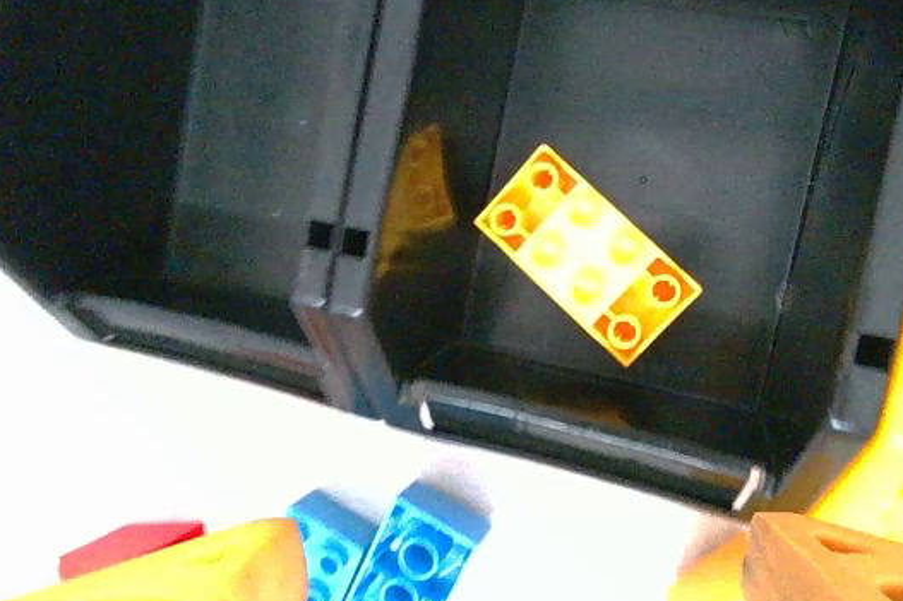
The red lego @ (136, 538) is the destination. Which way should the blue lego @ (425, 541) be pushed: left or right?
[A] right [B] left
B
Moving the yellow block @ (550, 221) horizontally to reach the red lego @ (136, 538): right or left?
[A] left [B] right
A
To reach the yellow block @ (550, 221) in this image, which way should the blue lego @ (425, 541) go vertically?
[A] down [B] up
B
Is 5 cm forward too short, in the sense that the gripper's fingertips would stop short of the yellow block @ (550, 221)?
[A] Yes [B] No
A
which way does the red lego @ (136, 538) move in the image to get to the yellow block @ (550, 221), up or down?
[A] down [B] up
B
